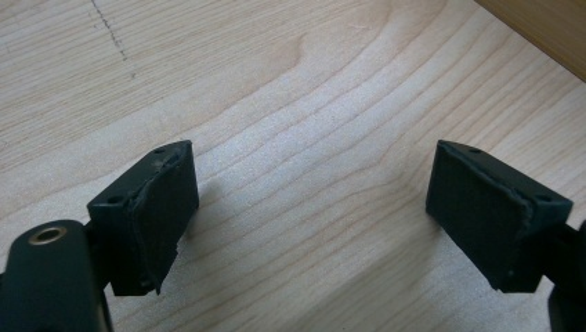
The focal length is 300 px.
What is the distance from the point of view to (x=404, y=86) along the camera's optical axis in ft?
0.402

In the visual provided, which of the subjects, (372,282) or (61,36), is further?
(61,36)

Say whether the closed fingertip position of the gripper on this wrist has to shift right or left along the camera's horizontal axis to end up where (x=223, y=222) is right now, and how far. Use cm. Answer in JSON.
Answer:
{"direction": "left", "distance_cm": 2.8}

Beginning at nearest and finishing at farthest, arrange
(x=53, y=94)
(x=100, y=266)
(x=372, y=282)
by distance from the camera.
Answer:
1. (x=100, y=266)
2. (x=372, y=282)
3. (x=53, y=94)

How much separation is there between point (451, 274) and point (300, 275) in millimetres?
47

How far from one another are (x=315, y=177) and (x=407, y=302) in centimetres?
4.8

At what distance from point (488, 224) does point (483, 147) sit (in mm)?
51

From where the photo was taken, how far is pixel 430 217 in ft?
0.327

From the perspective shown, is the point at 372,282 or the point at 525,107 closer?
the point at 372,282

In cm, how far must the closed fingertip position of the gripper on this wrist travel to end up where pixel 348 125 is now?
2.1

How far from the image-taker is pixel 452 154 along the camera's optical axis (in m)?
0.082

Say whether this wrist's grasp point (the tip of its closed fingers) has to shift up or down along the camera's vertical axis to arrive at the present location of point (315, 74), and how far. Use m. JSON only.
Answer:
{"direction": "up", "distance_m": 0.034}

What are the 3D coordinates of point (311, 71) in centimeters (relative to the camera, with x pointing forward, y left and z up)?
(12.5, -0.8, 4.0)

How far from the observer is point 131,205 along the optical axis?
6.1cm

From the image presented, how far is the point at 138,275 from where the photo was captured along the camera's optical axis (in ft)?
0.210

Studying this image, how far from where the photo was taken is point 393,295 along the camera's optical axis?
9.0 centimetres

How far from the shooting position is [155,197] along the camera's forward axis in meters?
0.069

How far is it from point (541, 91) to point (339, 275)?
113mm

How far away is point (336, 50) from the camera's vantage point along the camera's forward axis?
130 millimetres

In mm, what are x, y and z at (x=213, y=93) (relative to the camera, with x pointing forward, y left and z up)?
(119, 32, 29)

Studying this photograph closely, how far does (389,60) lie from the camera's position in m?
0.128

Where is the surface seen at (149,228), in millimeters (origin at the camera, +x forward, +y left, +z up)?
(66, 32, -14)

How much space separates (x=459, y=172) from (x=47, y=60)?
0.161 metres

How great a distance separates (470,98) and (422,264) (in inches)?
2.81

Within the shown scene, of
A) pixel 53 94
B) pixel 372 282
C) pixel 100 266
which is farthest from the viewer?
pixel 53 94

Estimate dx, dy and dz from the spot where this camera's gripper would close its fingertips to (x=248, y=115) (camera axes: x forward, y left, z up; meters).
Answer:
(0.008, 0.022, 0.015)

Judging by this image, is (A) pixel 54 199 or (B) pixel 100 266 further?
(A) pixel 54 199
